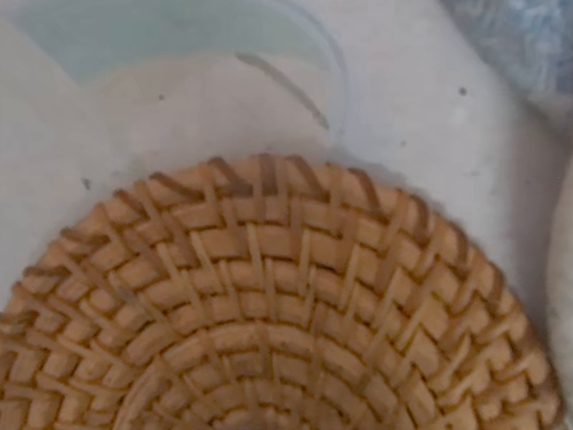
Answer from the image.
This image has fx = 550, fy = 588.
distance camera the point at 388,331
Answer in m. About 0.090 m
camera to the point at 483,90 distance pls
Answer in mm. About 90 mm
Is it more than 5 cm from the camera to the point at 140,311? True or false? True
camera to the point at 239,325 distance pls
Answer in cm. About 9.1 cm
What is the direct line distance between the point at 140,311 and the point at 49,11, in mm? About 49 mm
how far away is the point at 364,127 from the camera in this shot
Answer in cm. About 9.2 cm
